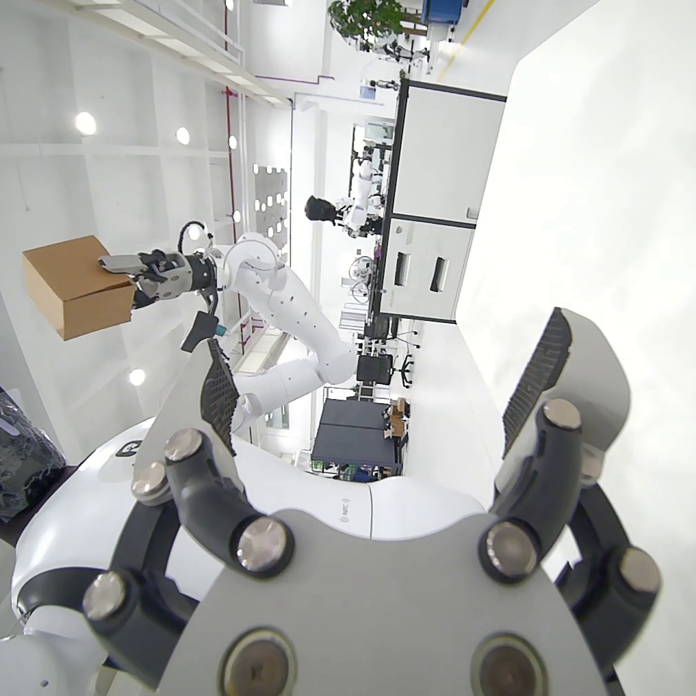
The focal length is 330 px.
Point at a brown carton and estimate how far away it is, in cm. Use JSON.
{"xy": [76, 295], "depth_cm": 35.7}
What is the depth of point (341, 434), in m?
5.743
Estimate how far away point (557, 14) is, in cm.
157.0
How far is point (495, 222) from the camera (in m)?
0.678
